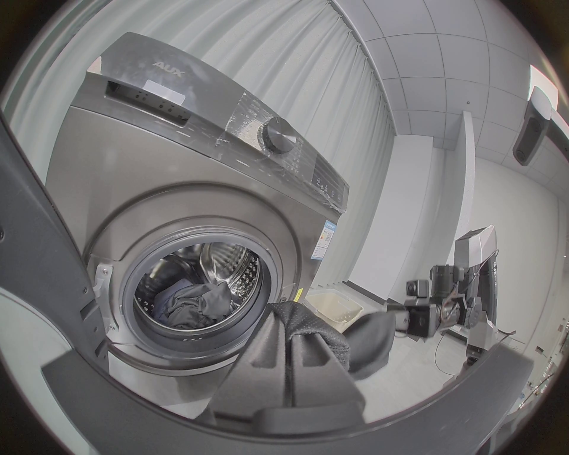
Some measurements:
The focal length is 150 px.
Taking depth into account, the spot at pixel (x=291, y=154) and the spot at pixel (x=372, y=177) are 2.09 metres apart.
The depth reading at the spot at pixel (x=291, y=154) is 0.26 metres.
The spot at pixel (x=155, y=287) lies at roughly 0.42 metres from the camera.
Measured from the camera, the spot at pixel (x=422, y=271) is 1.78 metres away.
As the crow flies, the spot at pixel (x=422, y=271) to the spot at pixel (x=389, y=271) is 0.53 metres.
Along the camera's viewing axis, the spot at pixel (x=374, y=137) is 1.64 metres out.
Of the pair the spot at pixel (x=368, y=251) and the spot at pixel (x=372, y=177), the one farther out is the spot at pixel (x=368, y=251).
